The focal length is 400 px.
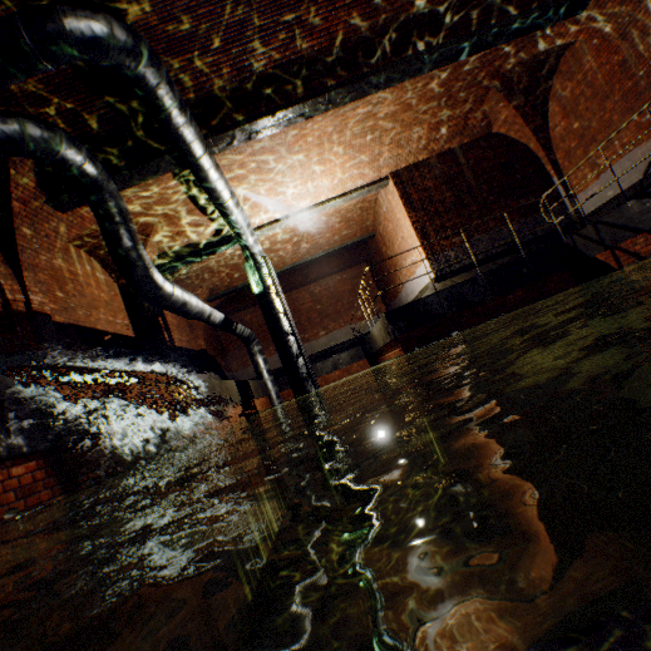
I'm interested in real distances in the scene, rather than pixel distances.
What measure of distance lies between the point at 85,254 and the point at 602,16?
45.2 ft

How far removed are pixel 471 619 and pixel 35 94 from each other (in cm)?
1067

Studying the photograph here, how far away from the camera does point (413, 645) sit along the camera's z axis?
582cm

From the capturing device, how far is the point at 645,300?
28.3 feet

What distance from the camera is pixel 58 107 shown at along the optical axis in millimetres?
6782

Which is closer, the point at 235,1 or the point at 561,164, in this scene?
the point at 235,1

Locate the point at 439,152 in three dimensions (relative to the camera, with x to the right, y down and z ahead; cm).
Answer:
(374, -562, 1324)

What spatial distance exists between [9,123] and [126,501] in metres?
5.50

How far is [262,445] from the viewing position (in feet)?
41.4

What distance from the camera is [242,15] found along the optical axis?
6.53 meters

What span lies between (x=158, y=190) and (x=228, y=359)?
1389 cm

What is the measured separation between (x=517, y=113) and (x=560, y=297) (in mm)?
6039

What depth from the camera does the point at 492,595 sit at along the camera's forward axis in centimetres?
639

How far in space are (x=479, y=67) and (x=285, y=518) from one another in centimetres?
1294

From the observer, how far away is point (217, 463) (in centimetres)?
827

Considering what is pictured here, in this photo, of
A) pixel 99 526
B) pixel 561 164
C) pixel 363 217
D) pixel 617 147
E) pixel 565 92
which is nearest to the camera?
pixel 99 526

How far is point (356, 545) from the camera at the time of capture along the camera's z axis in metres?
9.67

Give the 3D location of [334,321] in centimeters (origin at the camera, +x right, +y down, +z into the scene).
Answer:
(52, -16, 2271)

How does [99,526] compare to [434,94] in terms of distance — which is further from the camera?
[434,94]

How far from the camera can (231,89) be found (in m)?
7.63

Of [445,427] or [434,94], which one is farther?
[434,94]

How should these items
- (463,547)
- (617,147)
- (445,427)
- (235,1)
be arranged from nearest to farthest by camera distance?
1. (235,1)
2. (463,547)
3. (445,427)
4. (617,147)

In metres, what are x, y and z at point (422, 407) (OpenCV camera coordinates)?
(2.56, 2.17, 10.51)
